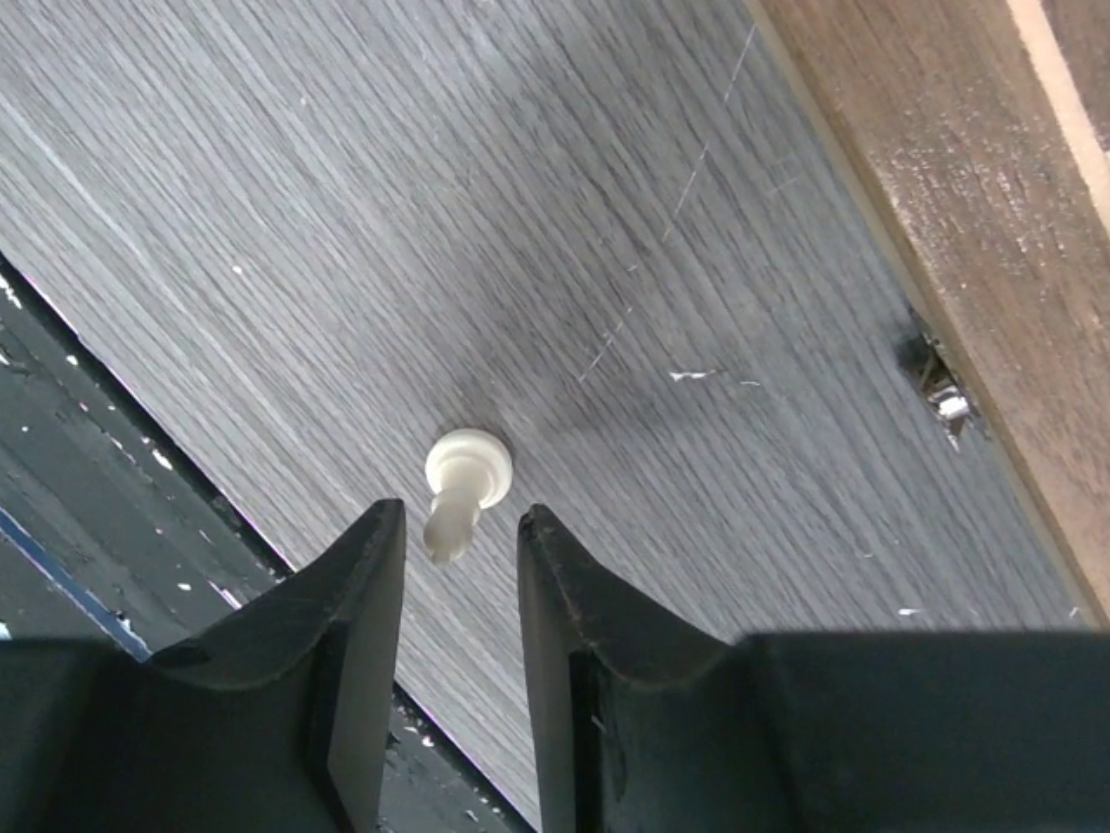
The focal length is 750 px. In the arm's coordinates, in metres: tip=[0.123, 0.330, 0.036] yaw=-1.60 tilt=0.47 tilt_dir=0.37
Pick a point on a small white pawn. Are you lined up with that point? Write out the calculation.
Small white pawn: at (467, 464)
Where the gripper would land: (457, 513)
Offset right in the picture ≈ -0.001 m
Offset up in the picture ≈ 0.002 m
Picture right, in the arm's axes = (cos(yaw), sin(yaw)) = (cos(-1.60), sin(-1.60)) = (-0.029, -1.000)
Picture up, in the arm's axes = (-sin(yaw), cos(yaw)) = (1.000, -0.029)
Move = offset right * picture right + offset up * picture up = -0.001 * (-0.029, -1.000) + 0.002 * (1.000, -0.029) = (0.002, 0.001) m
Goal = tip + move = (0.123, 0.330) + (0.002, 0.001) = (0.125, 0.331) m
Length of the move = sqrt(0.002^2 + 0.001^2) = 0.002 m
Lined up (within 0.02 m)? 0.002 < 0.02, so yes
